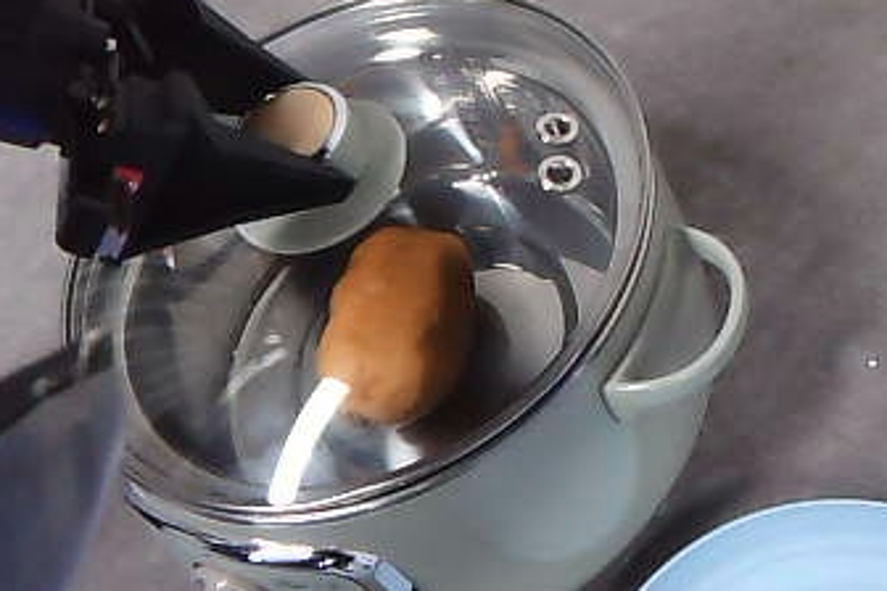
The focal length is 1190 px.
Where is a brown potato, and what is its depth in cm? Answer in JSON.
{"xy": [394, 320], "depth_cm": 47.2}
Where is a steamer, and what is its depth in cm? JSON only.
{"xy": [471, 550], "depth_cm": 41.5}
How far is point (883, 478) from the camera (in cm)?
48.2
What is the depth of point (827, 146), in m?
0.597
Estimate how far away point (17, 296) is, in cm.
68.1
